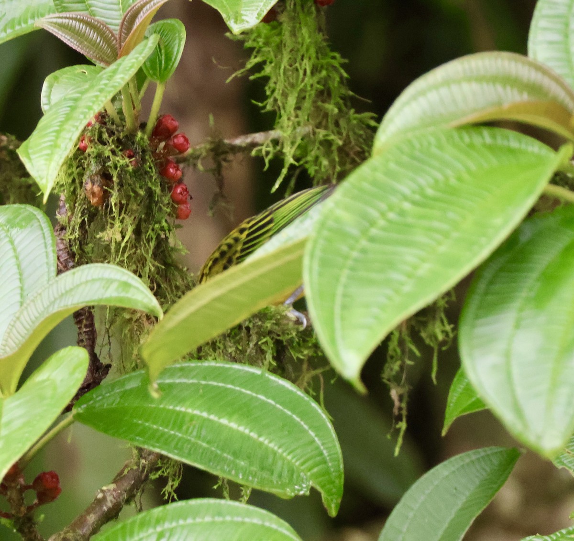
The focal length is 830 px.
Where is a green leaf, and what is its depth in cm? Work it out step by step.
Location: (226, 427)
Opposite edges: (85, 394), (340, 457)
Size in pixels = sqrt((340 - 85)^2 + (457 - 394)^2) = 263 px
True size ≈ 11.3 cm
Depth = focal length * true size / size in pixels = 830 * 11.3 / 263 = 35.7 cm
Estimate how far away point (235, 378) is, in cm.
36.9
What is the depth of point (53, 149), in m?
0.33
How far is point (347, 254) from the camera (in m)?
0.26
